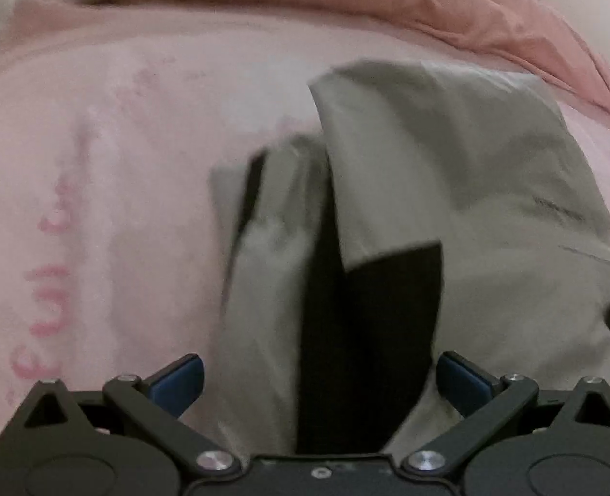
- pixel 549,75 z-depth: 0.66 m
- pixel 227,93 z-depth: 0.30 m
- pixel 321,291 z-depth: 0.17 m
